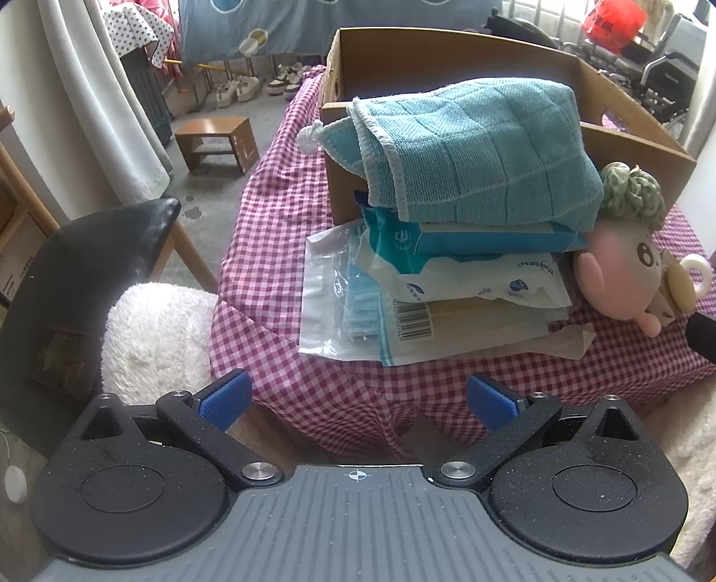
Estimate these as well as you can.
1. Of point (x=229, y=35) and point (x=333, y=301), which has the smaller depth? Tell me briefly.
Point (x=333, y=301) sits closer.
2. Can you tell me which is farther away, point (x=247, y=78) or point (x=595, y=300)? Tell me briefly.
Point (x=247, y=78) is the farther one.
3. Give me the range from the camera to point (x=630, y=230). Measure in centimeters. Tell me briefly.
Estimated at 16.9 cm.
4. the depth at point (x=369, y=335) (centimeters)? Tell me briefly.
Looks like 20.4 cm.
